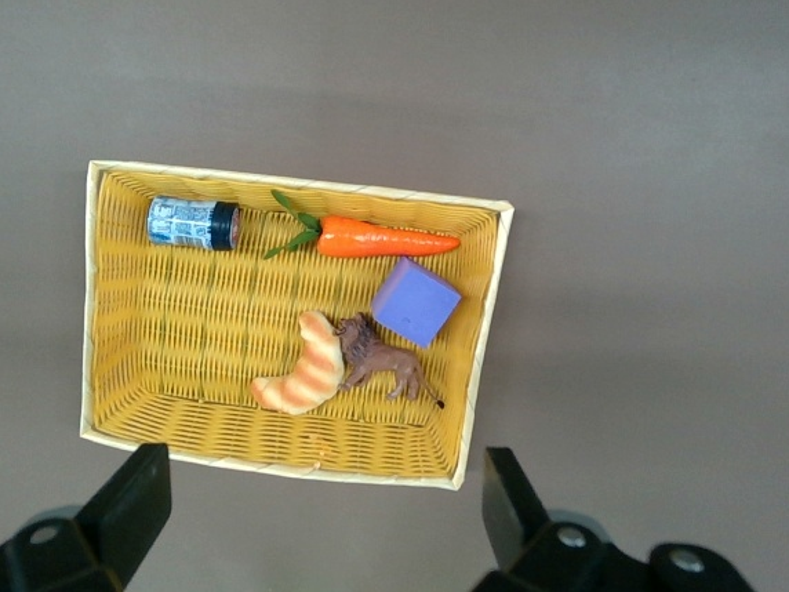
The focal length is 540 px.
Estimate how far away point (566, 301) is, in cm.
56.6
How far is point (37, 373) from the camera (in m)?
0.582
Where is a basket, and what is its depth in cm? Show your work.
Location: (185, 323)
Edge pixels: (86, 305), (482, 348)
Apparent span = √((482 - 86)² + (348 - 305)²) = 398 px
Physical span ≈ 38.0 cm
Distance from the camera = focal length · physical span / apparent span = 540 · 38.0 / 398 = 51.6 cm
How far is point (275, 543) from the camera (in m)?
0.615
